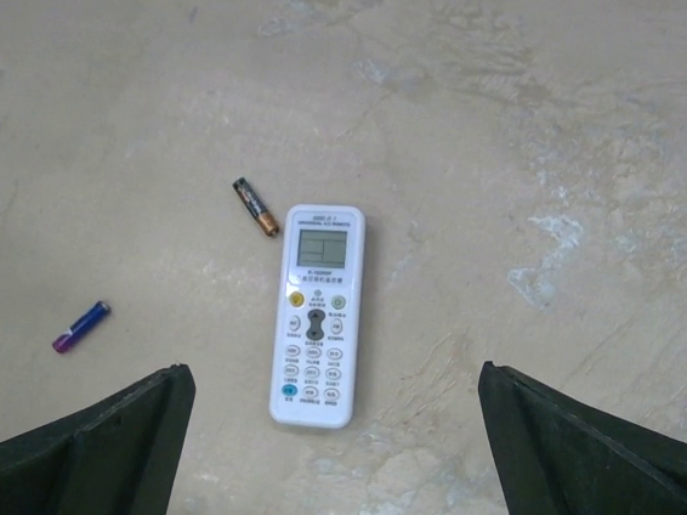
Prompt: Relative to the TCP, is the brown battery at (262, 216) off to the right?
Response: No.

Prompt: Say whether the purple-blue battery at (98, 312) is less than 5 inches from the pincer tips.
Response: No.

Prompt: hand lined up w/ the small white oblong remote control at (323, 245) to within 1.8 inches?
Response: No.

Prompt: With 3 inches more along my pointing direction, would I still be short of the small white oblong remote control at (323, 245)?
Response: Yes.

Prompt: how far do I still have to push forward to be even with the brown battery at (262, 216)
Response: 6.9 inches.

